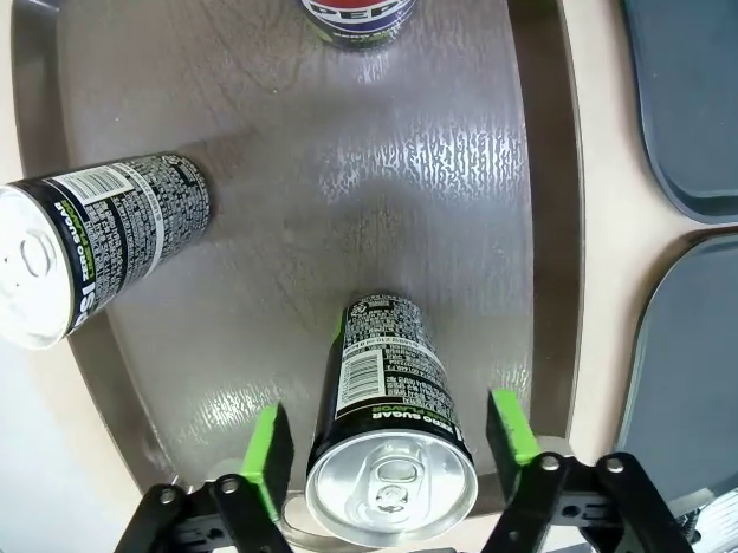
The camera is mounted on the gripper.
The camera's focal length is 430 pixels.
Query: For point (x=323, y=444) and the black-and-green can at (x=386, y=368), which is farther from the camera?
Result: the black-and-green can at (x=386, y=368)
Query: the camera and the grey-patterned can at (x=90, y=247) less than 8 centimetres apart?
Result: nope
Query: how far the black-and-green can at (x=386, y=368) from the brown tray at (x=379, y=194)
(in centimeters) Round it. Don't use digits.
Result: ten centimetres
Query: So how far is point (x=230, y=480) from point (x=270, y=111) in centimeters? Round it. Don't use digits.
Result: sixteen centimetres
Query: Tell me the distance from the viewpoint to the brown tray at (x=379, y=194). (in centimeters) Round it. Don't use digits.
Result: twenty centimetres
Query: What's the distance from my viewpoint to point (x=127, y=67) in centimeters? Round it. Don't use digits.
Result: eighteen centimetres
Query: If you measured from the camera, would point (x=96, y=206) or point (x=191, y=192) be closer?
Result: point (x=96, y=206)
